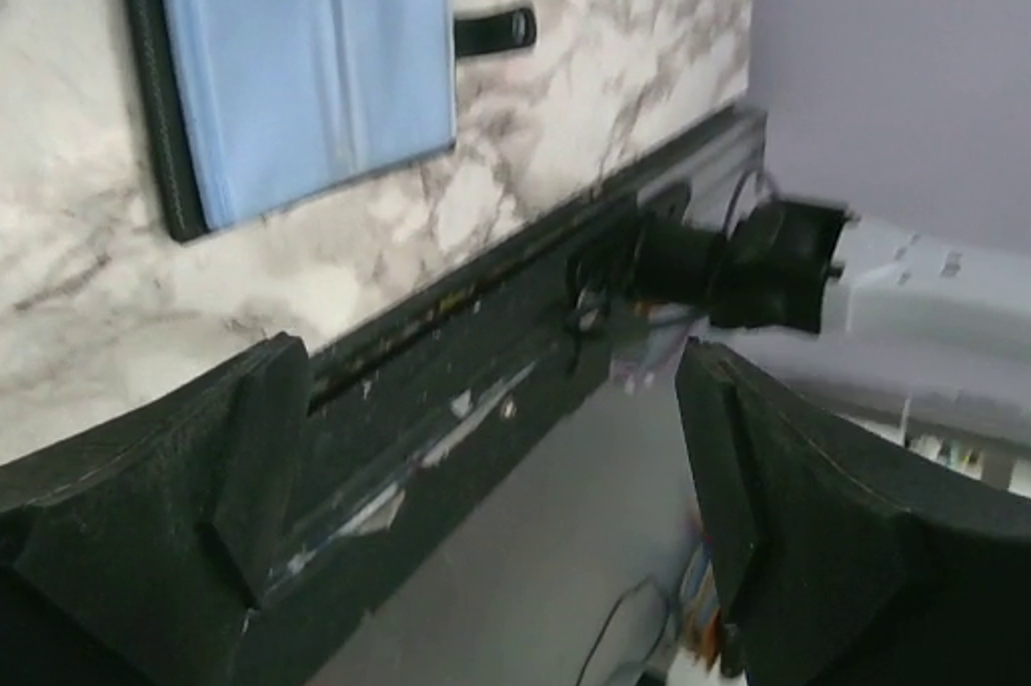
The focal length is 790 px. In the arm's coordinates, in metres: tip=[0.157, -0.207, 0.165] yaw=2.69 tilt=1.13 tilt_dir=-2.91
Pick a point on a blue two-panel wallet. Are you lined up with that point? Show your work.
Blue two-panel wallet: at (301, 43)
Spot straight below the gripper: (51, 250)
Error right in the picture ≈ 0.097 m
Error up in the picture ≈ 0.058 m
Picture right, in the arm's axes = (cos(yaw), sin(yaw)) = (cos(2.69), sin(2.69)) = (-0.900, 0.436)
Picture up, in the arm's axes = (-sin(yaw), cos(yaw)) = (-0.436, -0.900)
Move = error right × picture right + error up × picture up = 0.097 × (-0.900, 0.436) + 0.058 × (-0.436, -0.900) = (-0.113, -0.010) m
Target = tip + move = (0.157, -0.207) + (-0.113, -0.010) = (0.044, -0.217) m
Length of the move = √((-0.113)² + (-0.010)²) = 0.113 m
Lined up (within 0.02 m)? 0.113 ≥ 0.02, so no
